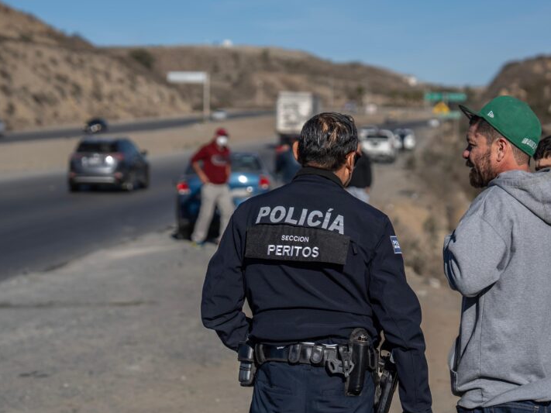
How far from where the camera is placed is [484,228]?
2892mm

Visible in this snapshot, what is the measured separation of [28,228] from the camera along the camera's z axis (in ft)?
55.8

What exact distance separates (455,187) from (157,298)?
1773 centimetres

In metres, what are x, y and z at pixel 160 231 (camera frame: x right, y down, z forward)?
(-2.20, 0.47, 16.94)

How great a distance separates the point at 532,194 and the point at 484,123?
333 millimetres

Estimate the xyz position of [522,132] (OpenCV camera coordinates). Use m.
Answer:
(0.88, -0.26, 3.09)

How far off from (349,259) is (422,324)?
6508mm

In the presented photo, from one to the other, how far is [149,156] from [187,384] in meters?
37.4

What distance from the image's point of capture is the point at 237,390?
267 inches

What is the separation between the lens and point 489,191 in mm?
2990

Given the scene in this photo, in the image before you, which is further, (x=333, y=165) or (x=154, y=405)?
(x=154, y=405)

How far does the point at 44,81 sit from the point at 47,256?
6342cm

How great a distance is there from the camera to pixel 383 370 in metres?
3.11

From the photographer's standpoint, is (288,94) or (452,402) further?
(288,94)

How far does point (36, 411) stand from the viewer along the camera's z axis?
621cm

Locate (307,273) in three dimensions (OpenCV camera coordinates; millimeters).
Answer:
(108, 226, 2982)

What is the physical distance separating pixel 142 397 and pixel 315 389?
12.8 feet

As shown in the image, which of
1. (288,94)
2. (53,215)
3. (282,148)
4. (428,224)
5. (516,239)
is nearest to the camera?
(516,239)

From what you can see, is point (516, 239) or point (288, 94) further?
point (288, 94)

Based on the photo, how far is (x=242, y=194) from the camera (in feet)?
52.5

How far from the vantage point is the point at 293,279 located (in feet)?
9.84

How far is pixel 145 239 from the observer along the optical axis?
15.6 m

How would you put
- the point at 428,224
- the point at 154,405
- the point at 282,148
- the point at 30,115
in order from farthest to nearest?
the point at 30,115, the point at 282,148, the point at 428,224, the point at 154,405
